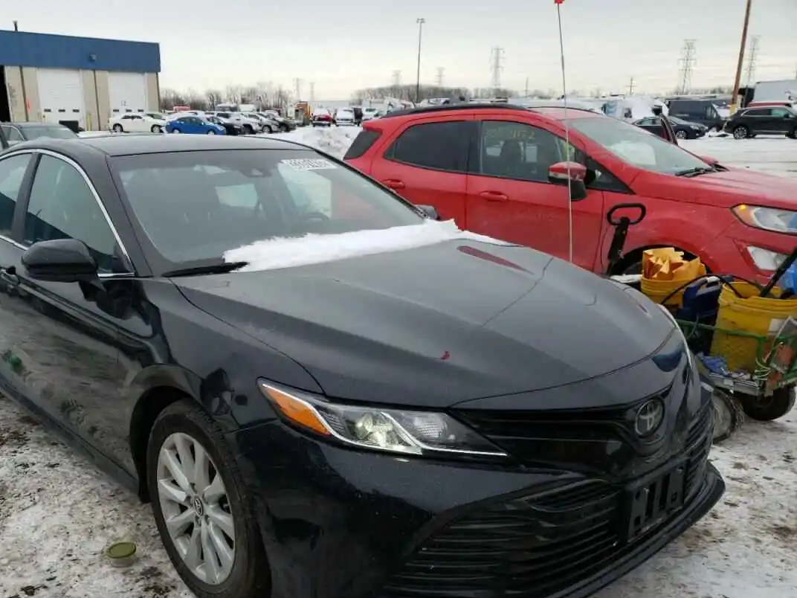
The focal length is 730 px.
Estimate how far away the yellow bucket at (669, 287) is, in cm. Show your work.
Endpoints: (640, 287), (706, 275)
Actual size ≈ 36.3 cm
Size in pixels = √((706 - 640)² + (287 - 275)²) = 67 px
Distance = focal length · actual size / size in pixels = 730 · 36.3 / 67 = 395.5 cm
